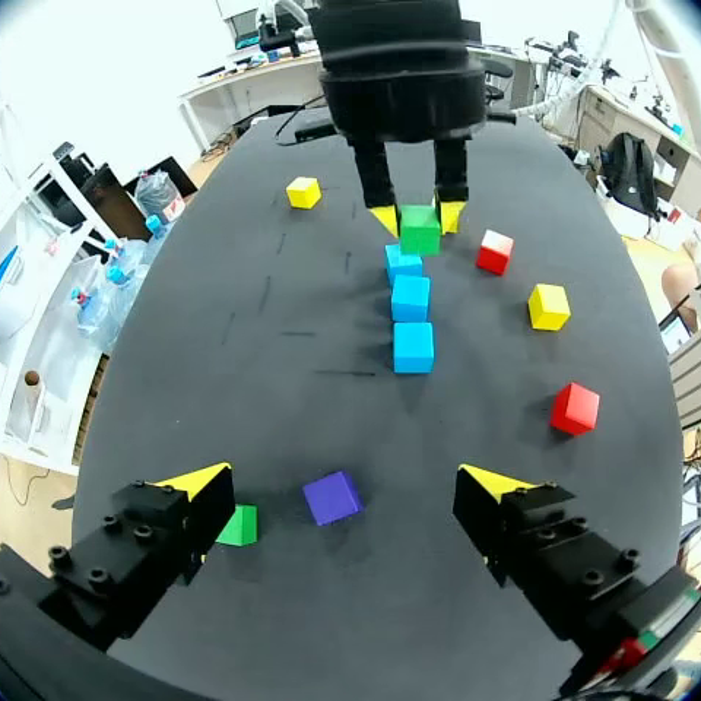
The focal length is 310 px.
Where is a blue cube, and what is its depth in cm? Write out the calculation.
Location: (414, 354)
Opposite edges: (414, 323), (414, 373)
Span in the image = 373 − 323 = 50 px
Actual span ≈ 3.9 cm
Distance = focal length × actual span / span in the image = 310 × 3.9 / 50 = 24.2 cm
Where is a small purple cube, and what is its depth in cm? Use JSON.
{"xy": [333, 500], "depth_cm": 18.8}
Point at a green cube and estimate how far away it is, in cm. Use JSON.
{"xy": [238, 532], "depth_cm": 18.6}
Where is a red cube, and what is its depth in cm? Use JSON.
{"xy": [577, 402], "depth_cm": 18.2}
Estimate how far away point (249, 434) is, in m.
0.25
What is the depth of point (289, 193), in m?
0.35
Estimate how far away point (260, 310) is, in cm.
30.3
